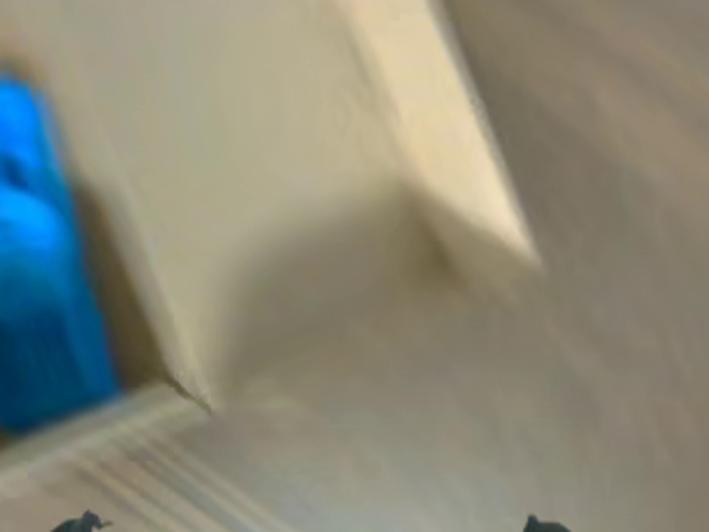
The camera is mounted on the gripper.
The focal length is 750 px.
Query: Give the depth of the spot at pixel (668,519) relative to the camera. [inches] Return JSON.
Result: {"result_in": 14}
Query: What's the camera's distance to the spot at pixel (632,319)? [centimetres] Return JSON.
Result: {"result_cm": 37}
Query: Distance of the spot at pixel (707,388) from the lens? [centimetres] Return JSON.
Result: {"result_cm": 38}
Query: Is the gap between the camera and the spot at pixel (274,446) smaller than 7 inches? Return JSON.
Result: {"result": false}
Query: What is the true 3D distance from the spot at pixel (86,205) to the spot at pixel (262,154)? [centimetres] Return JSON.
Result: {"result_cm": 9}
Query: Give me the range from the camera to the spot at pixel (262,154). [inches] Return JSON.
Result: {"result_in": 12}
